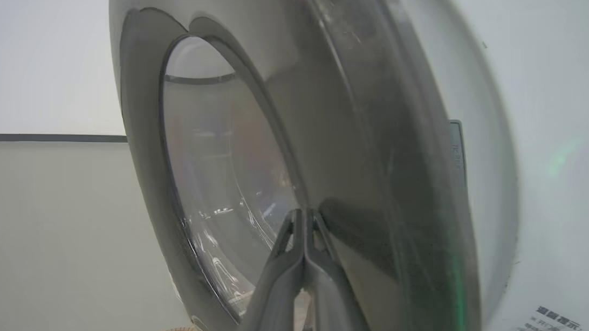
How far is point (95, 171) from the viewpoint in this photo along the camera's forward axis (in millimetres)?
1059

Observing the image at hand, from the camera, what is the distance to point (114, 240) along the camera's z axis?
792 mm

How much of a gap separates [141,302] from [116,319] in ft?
0.196

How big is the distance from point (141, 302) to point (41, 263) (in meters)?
0.341

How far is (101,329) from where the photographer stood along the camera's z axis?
55.0 cm

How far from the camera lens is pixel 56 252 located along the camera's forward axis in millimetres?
733

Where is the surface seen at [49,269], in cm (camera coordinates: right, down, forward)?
(-65.8, 28.0, 67.5)

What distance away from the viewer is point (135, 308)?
0.603 m

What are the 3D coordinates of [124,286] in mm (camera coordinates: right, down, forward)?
(-433, 310, 654)

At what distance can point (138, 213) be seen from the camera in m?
0.914

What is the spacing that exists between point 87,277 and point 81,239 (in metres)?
0.179

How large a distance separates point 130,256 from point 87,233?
8.04 inches

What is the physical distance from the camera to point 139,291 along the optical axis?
2.118 ft

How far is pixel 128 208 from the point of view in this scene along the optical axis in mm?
944

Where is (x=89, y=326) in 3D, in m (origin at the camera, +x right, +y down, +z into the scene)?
(-0.451, 0.356, 0.552)

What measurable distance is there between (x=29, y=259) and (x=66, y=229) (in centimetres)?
13.6

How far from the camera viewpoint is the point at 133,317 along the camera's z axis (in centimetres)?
58.2
